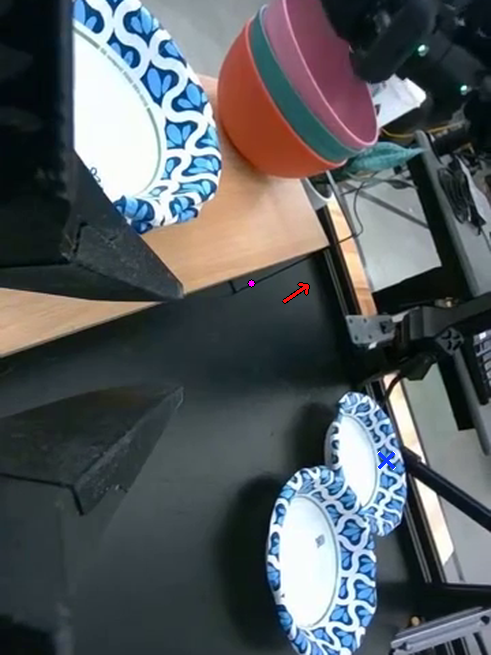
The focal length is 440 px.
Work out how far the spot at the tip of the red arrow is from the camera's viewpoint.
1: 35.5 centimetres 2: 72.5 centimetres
2
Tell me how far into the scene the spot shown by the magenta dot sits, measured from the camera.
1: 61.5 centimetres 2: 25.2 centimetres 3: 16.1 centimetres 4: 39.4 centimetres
1
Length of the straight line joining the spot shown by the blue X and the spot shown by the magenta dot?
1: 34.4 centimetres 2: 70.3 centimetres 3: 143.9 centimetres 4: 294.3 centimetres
1
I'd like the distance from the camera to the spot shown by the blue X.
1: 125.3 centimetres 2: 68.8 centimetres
2
